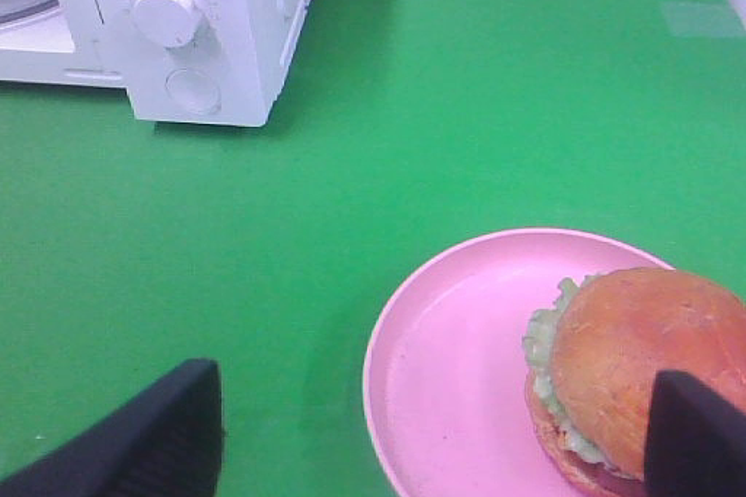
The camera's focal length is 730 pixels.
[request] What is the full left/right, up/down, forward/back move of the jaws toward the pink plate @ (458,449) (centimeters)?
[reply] 1.2 cm right, 16.6 cm down and 20.4 cm forward.
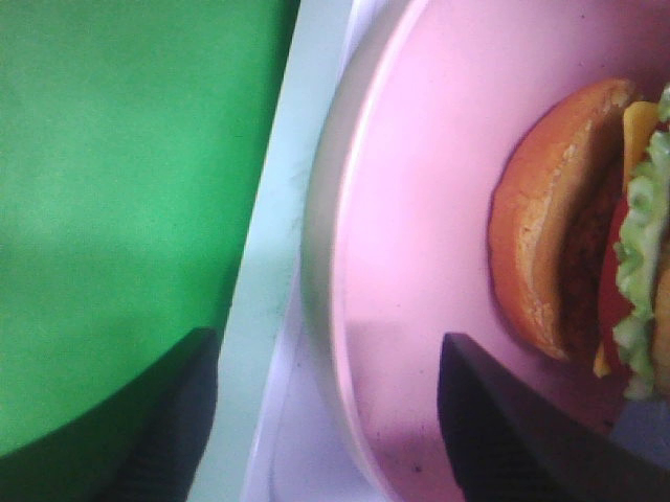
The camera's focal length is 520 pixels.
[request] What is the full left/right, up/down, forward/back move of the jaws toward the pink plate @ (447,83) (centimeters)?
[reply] 3.5 cm right, 5.8 cm up and 6.1 cm forward.
